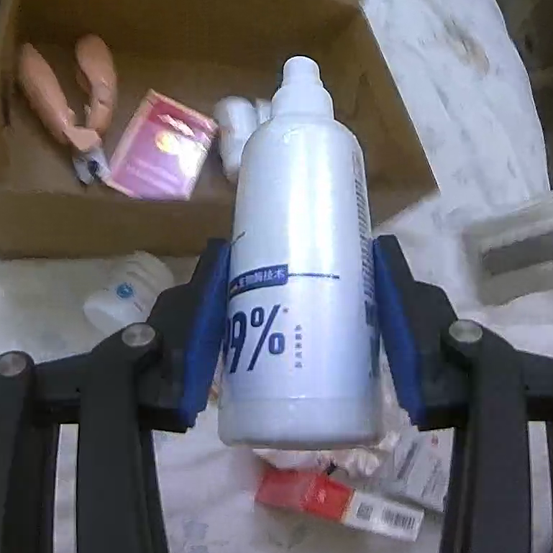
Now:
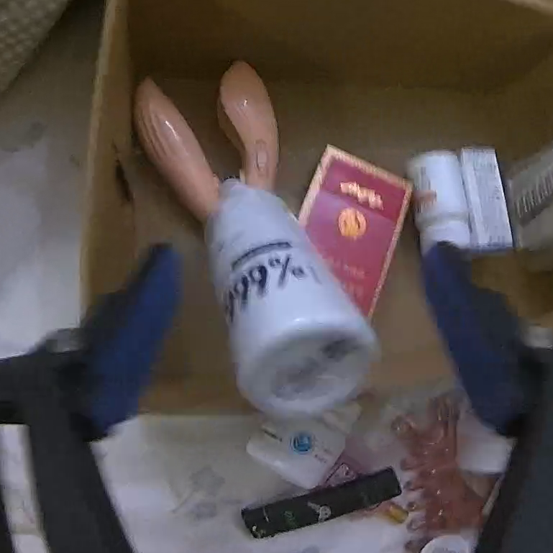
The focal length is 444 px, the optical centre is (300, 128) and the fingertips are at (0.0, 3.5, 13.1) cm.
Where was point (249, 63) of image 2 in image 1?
[100, 36]
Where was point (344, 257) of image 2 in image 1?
[160, 165]
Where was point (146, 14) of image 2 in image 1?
out of view
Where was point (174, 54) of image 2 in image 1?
[48, 24]
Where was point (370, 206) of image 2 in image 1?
[182, 132]
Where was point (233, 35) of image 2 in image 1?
[95, 13]
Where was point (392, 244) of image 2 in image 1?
[199, 160]
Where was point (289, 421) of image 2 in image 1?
[112, 275]
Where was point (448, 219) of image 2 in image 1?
[242, 145]
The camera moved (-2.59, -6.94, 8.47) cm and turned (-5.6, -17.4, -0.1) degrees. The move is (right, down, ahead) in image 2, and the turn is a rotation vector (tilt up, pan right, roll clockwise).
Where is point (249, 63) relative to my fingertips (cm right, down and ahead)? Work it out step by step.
Match in image 1: (100, 36)
Lens distortion: too large to triangulate
Depth by eye ≈ 26.0 cm
Right of the camera = (x − centre x) × depth / focal length = (249 − 300) × 26.0 / 444 = -3.0 cm
Down from the camera = (y − centre y) × depth / focal length = (63 − 128) × 26.0 / 444 = -3.8 cm
From the fingertips = (right, down, depth) − fingertips = (-3.0, -3.8, 26.0) − (0.0, 3.5, 13.1) = (-3.0, -7.3, 12.9) cm
Would closing now pinch that exact spot? no
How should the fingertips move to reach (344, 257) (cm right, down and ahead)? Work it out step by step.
Match in image 1: (160, 165)
Lens distortion: small
Corrected for the turn = (160, 165) rotated by (5.6, 17.4, 0.1) degrees = (300, 120)
Disparity in y = 120 − 257 = -137 px
Pixels from centre = 120 − 128 = -8 px
Depth = (focal length × move down − pixels from centre × move ahead) / disparity = (444 × (-6.94) − (-8) × 8.47) / (-137) = (-3081.36 − (-67.76)) / (-137) = -3013.6 / (-137) = 22.0 cm
Right of the camera ≈ 2.3 cm
Down from the camera ≈ 6.6 cm
From the fingertips = (right, down, depth) − fingertips = (2.3, 6.6, 22.0) − (0.0, 3.5, 13.1) = (2.3, 3.1, 8.9) cm
Would closing now pinch that exact spot? no
